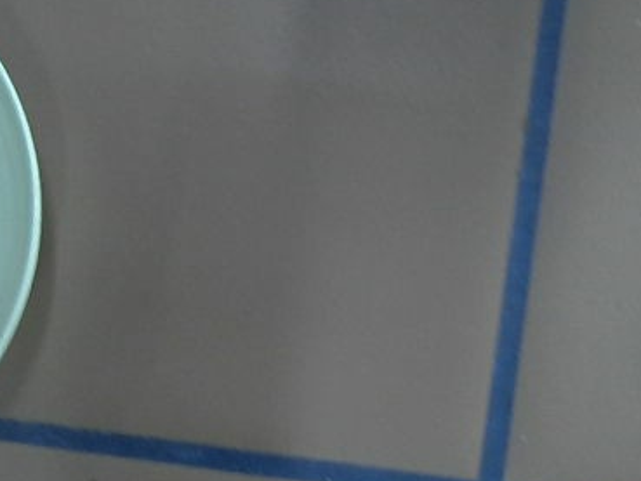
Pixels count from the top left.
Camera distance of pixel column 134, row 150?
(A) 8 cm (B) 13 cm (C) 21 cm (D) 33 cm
(D)
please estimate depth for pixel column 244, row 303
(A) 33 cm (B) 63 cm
(A)
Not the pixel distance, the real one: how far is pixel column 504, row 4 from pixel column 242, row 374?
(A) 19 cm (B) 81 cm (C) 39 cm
(A)
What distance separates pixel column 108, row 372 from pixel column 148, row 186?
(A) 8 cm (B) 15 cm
(A)
